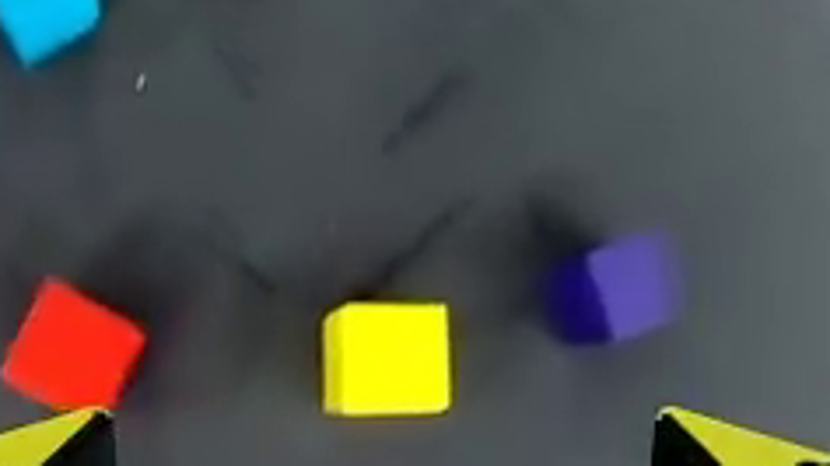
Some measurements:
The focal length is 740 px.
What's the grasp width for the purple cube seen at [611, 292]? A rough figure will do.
~44 millimeters.
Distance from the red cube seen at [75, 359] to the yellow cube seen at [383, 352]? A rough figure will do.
~84 millimeters.
